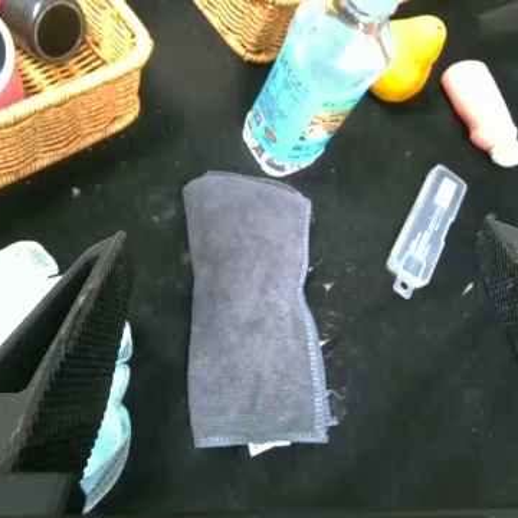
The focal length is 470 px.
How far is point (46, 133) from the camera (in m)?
0.29
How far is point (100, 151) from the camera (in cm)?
33.8
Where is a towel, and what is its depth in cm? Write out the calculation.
Location: (248, 310)
Opposite edges: (249, 175), (262, 444)
Span in the image = √((262 - 249)² + (444 - 175)²) = 269 px
Real span ≈ 17.5 cm
Depth = focal length × real span / span in the image = 470 × 17.5 / 269 = 30.6 cm
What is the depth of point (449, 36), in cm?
53.4
